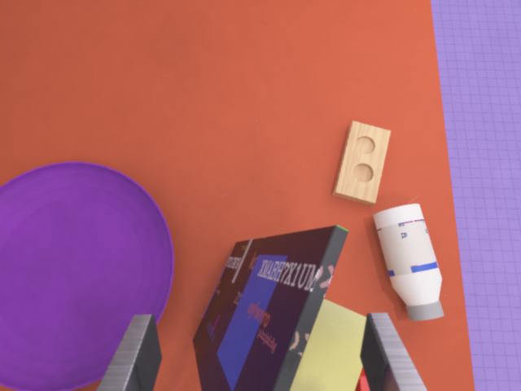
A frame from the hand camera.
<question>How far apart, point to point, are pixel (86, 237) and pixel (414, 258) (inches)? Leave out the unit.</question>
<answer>12.6</answer>
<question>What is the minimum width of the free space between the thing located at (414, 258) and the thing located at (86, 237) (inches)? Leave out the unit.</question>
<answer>7.9</answer>
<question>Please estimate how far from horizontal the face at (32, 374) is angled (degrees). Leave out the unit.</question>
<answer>22</answer>
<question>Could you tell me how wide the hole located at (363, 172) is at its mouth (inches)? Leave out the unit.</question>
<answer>0.8</answer>
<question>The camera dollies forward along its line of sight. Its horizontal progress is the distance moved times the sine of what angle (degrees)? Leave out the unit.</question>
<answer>14</answer>
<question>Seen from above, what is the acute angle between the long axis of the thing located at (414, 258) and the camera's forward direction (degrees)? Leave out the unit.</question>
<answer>13</answer>
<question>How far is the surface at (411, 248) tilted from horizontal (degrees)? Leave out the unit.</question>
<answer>13</answer>
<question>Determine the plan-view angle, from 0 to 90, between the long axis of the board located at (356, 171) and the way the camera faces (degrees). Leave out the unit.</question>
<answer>14</answer>
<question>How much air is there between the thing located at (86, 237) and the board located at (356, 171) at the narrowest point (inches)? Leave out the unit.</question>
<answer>6.8</answer>
